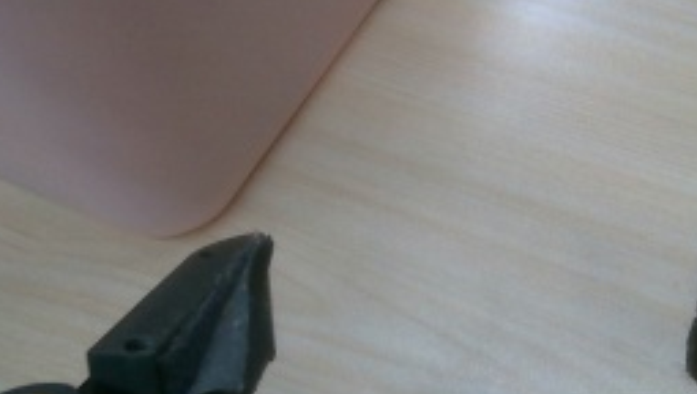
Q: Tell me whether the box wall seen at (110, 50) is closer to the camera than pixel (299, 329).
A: yes
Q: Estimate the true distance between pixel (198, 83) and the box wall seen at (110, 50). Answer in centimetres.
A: 2.3 centimetres
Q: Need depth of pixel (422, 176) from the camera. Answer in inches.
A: 6.9 inches
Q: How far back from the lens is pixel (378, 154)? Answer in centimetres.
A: 18.0 centimetres
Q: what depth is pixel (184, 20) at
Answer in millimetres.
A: 131 millimetres
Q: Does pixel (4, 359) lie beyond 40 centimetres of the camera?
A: no
